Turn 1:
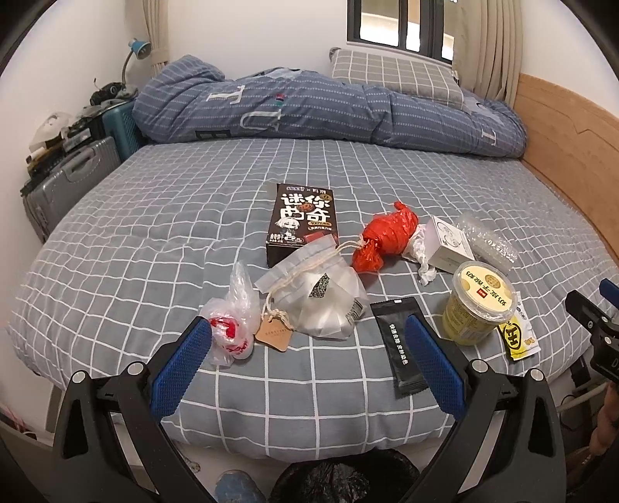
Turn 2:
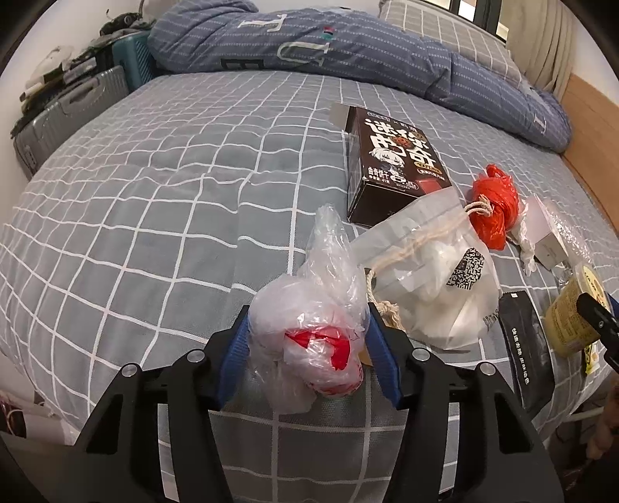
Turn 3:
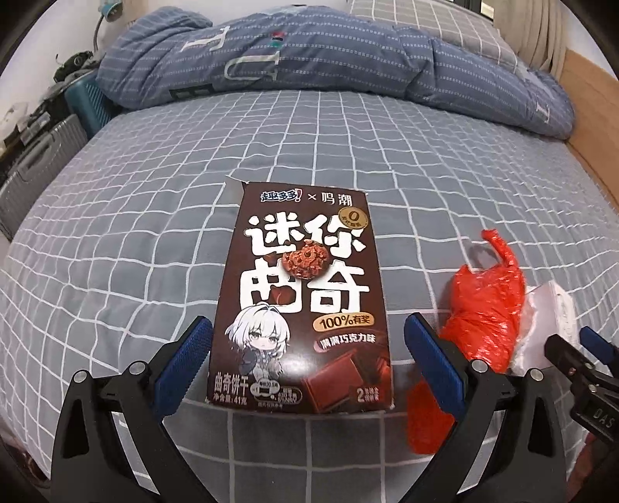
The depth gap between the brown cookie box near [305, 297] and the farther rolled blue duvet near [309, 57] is 302 millimeters.
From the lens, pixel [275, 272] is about 129 millimeters away.
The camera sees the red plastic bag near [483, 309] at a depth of 108 millimeters.
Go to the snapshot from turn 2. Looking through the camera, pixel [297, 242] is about 167 millimeters away.
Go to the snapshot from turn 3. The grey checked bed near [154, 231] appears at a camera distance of 212 millimeters.
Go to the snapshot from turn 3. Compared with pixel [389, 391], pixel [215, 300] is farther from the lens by 68 millimeters.
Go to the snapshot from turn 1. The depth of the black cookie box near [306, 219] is 324 millimeters.
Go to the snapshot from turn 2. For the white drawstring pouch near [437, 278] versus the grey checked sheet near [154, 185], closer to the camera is the white drawstring pouch.
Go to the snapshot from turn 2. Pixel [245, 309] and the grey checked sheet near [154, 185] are 184 millimeters apart.
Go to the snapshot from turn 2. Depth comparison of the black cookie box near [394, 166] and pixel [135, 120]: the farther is pixel [135, 120].
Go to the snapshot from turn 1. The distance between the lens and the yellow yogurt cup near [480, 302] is 188 millimeters.
